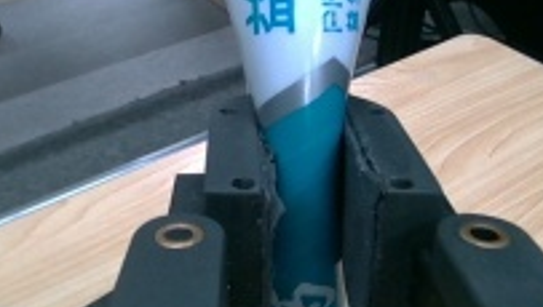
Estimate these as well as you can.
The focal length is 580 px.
[INFO] depth at the spot at pixel 472,196: 16.3 inches
[INFO] distance from the spot at pixel 472,196 to the spot at pixel 274,110: 13.9 inches
[INFO] the spot at pixel 78,153 distance from lens: 53.1 inches
